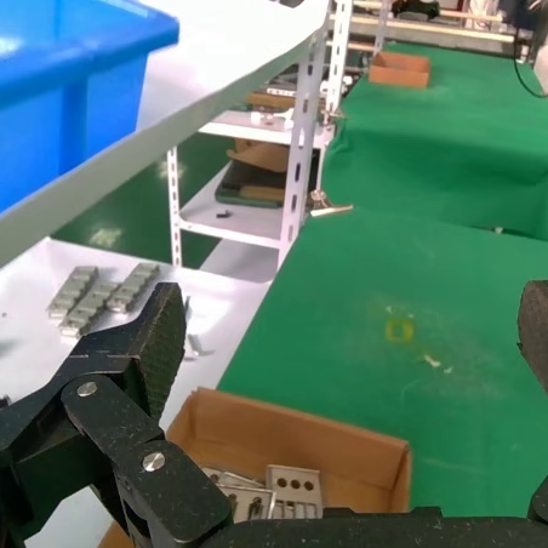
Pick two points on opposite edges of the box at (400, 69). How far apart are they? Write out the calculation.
True size ≈ 17.3 cm
Endpoints: (371, 66), (429, 73)
Size in pixels = √((429 - 371)² + (73 - 66)²) = 58 px
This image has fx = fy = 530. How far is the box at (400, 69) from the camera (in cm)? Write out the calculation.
Depth = focal length × true size / size in pixels = 530 × 17.3 / 58 = 158.1 cm
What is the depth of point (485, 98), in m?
1.538
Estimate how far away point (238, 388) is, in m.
0.507
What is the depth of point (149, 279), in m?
0.826
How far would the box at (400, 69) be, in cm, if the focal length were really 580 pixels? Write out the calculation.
Depth = focal length × true size / size in pixels = 580 × 17.3 / 58 = 173.0 cm
